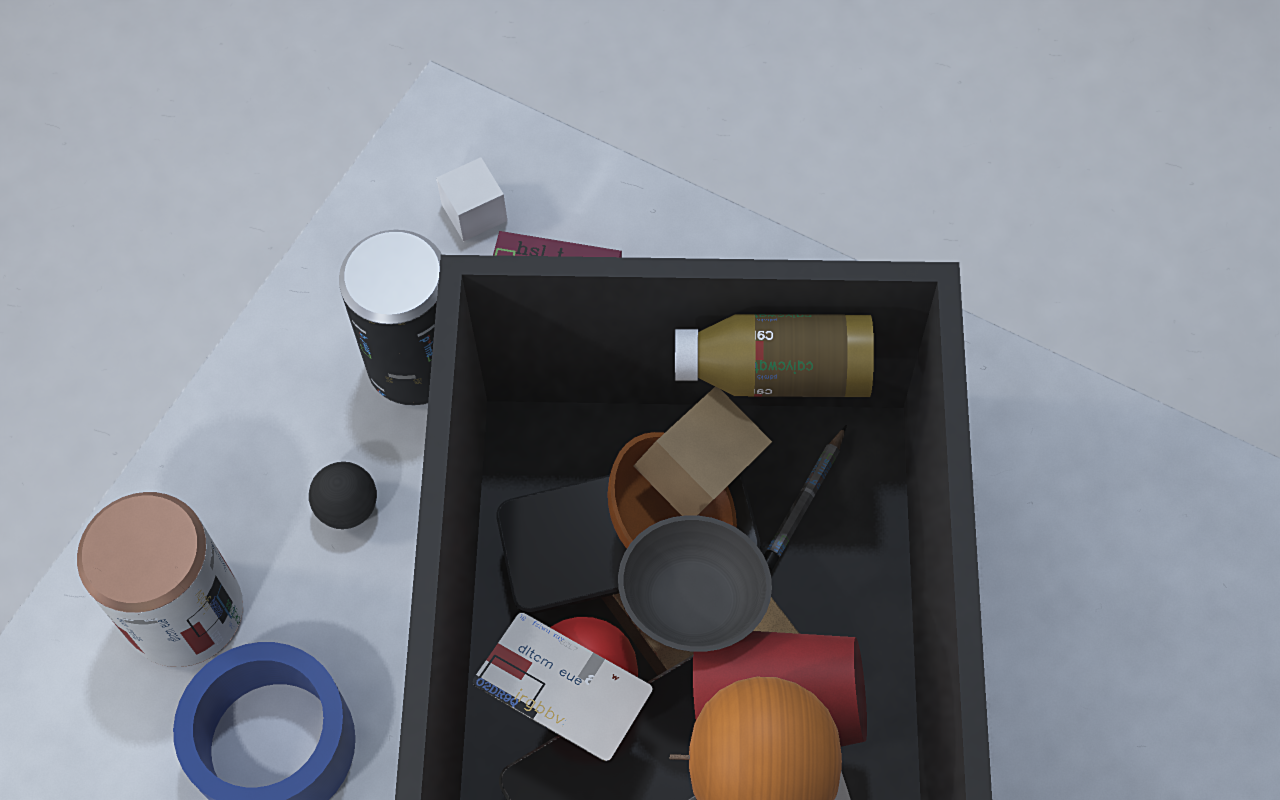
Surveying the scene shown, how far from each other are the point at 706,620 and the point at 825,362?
0.164m

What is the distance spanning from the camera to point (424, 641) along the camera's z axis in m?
0.947

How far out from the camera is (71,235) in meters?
2.202

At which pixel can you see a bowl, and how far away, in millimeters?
[694,583], 1015 millimeters

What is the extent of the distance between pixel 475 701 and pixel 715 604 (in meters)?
0.186

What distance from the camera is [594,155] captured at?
50.44 inches

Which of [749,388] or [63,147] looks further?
[63,147]

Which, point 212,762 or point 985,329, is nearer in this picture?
point 212,762

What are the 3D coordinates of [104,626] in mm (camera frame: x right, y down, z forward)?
(-335, 142, 1132)

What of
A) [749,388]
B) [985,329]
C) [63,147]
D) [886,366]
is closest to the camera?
[749,388]

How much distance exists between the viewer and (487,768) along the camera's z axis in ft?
3.564

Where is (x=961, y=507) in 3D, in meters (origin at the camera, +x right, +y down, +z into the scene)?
(0.174, 0.058, 0.976)

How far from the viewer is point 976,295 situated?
7.050 feet

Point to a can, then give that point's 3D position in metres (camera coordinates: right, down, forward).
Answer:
[394,310], at (-0.148, -0.054, 1.089)

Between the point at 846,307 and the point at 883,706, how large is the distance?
0.802 ft

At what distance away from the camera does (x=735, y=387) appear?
1.051m

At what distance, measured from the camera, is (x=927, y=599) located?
1059mm

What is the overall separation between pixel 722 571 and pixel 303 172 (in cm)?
135.7

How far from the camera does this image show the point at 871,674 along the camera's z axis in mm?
1109
